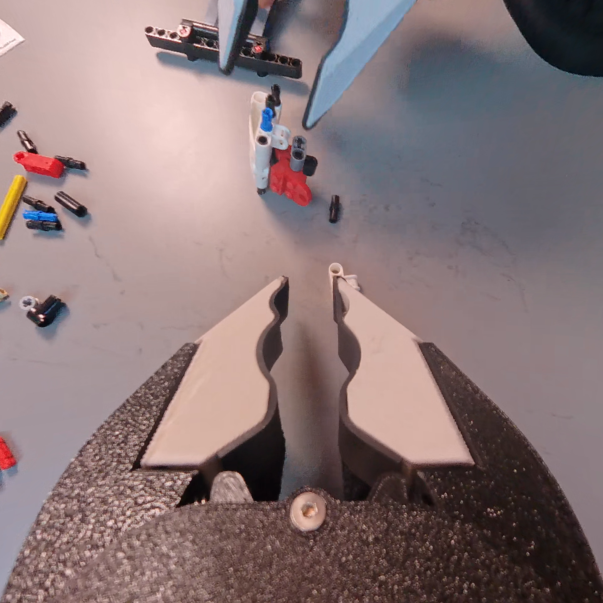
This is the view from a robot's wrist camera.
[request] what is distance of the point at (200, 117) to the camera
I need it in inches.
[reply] 8.1
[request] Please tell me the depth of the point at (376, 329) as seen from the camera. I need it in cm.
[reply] 10.1
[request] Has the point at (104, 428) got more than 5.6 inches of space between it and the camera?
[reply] No.
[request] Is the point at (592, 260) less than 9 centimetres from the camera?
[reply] No.
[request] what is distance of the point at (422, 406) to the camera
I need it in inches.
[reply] 2.9
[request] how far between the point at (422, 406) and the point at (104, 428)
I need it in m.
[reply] 0.075
